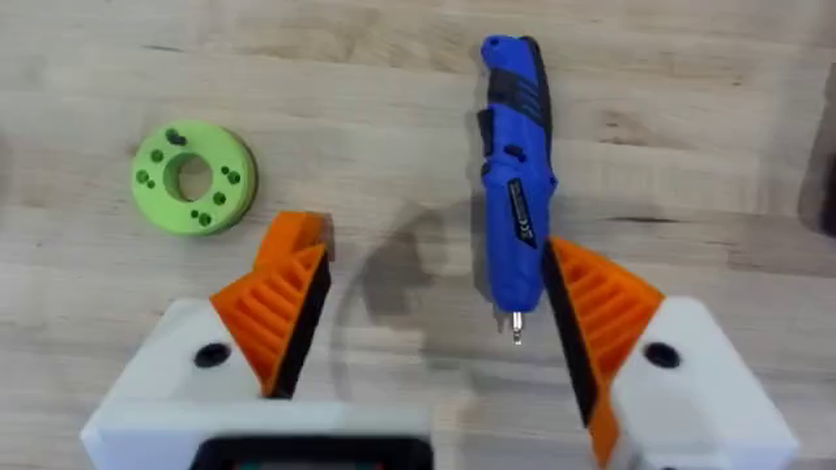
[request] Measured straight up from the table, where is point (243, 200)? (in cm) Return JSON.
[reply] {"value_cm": 1.7}
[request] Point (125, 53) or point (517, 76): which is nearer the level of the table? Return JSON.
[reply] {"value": "point (125, 53)"}
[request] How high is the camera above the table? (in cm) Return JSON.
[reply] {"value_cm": 37.9}
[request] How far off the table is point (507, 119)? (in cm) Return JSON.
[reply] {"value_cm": 3.6}
